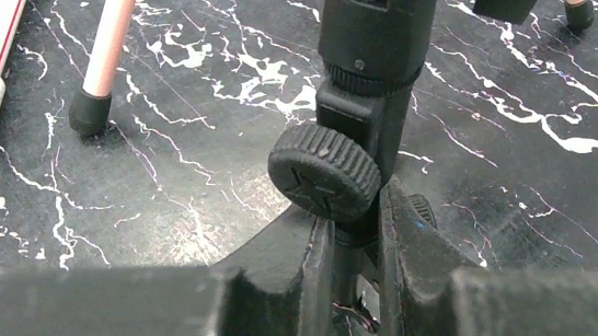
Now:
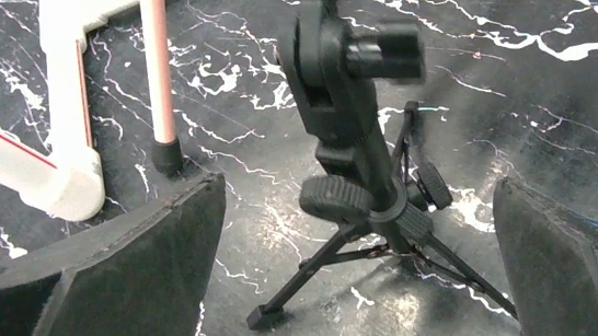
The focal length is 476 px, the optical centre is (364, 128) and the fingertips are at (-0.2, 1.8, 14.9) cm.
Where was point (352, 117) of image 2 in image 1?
[403, 35]
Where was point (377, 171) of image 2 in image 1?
[383, 159]
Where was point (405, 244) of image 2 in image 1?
[352, 294]
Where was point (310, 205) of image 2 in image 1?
[287, 162]
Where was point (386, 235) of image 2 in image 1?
[337, 270]
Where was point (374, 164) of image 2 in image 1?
[384, 146]
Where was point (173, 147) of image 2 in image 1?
[101, 103]
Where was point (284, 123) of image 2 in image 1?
[242, 121]
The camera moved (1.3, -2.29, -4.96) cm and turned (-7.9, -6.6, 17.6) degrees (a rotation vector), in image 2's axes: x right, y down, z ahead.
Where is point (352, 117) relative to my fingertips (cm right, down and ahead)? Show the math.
In image 1: (403, 35)
Lens distortion: small
With the camera's turn undone = (403, 35) rotated by (7.9, 6.6, -17.6) degrees = (419, -53)
Disparity in y = -53 − 117 = -170 px
Pixels from centre = -53 − 128 = -181 px
Depth = (focal length × move down − pixels from centre × move ahead) ÷ disparity = (476 × (-2.29) − (-181) × (-4.96)) ÷ (-170) = (-1090.04 − 897.76) ÷ (-170) = -1987.8 ÷ (-170) = 11.7 cm
Right of the camera = (x − centre x) × depth ÷ focal length = (352 − 364) × 11.7 ÷ 476 = -0.3 cm
Down from the camera = (y − centre y) × depth ÷ focal length = (117 − 128) × 11.7 ÷ 476 = -0.3 cm
Offset = (right, down, depth) − fingertips = (-0.3, -0.3, 11.7) − (-0.2, 1.8, 14.9) = (-0.1, -2.1, -3.2) cm
Between the fingers? no
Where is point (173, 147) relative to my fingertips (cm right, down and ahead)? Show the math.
In image 1: (101, 103)
Lens distortion: small
With the camera's turn undone = (101, 103) rotated by (7.9, 6.6, -17.6) degrees = (161, 110)
Disparity in y = 110 − 147 = -37 px
Pixels from centre = 110 − 128 = -18 px
Depth = (focal length × move down − pixels from centre × move ahead) ÷ disparity = (476 × (-2.29) − (-18) × (-4.96)) ÷ (-37) = (-1090.04 − 89.28) ÷ (-37) = -1179.32 ÷ (-37) = 31.9 cm
Right of the camera = (x − centre x) × depth ÷ focal length = (173 − 364) × 31.9 ÷ 476 = -12.8 cm
Down from the camera = (y − centre y) × depth ÷ focal length = (147 − 128) × 31.9 ÷ 476 = 1.3 cm
Offset = (right, down, depth) − fingertips = (-12.8, 1.3, 31.9) − (-0.2, 1.8, 14.9) = (-12.6, -0.5, 17.0) cm
Between the fingers? no
